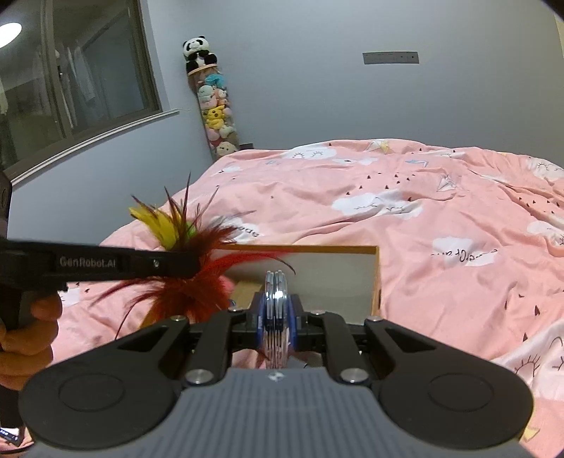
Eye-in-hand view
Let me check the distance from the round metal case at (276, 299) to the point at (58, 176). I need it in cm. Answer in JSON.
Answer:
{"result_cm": 155.7}
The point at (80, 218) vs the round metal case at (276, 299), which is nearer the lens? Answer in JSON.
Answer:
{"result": "round metal case at (276, 299)"}
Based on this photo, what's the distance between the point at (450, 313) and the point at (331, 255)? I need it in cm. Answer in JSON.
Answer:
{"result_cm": 18.0}
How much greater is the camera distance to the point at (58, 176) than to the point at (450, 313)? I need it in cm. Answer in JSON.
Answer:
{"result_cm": 74.4}
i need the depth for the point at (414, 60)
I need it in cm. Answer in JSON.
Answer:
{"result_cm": 140.1}
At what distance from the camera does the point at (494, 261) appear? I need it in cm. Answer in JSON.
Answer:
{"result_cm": 37.8}
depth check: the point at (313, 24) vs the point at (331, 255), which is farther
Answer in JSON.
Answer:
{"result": "point at (313, 24)"}
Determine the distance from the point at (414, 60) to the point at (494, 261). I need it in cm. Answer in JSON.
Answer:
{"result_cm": 176.5}
